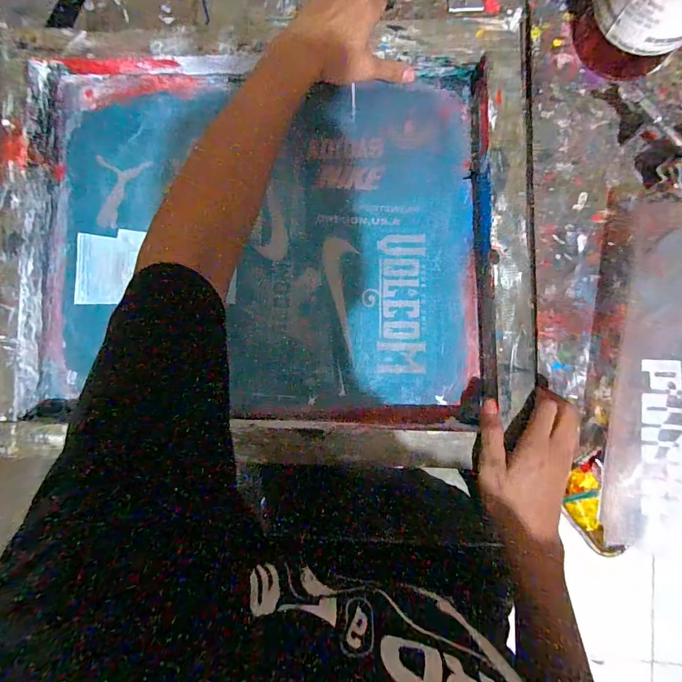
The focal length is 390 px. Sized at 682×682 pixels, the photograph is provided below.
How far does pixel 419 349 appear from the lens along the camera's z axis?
1.431 ft

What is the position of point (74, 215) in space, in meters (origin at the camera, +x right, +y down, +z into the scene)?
(-0.320, -0.152, 0.468)

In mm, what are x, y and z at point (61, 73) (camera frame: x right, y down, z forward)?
(-328, -316, 447)

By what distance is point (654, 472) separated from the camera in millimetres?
419

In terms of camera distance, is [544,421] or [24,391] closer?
[544,421]

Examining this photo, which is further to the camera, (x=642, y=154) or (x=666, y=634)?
(x=666, y=634)

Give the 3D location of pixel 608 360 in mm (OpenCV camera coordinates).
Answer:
(291, 19, 421)

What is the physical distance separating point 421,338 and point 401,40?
0.324 metres

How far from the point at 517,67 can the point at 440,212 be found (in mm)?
164

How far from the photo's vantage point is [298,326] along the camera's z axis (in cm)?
44.6

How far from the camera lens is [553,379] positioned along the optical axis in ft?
1.403

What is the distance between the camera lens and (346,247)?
1.459ft

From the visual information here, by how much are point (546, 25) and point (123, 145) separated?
51.2 cm

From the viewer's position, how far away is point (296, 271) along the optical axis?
0.444 m

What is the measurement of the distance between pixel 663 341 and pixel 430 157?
0.328m

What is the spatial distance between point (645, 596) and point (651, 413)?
100.0 centimetres

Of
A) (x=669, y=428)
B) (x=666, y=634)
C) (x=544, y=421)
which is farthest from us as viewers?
(x=666, y=634)

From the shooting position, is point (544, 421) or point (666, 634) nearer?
point (544, 421)

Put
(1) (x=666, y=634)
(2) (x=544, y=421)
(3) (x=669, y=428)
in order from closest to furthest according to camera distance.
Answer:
(2) (x=544, y=421), (3) (x=669, y=428), (1) (x=666, y=634)

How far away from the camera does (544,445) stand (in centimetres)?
36.6

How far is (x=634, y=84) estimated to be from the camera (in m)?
0.418

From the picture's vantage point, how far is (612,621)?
107.8 cm

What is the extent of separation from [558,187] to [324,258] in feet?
0.916
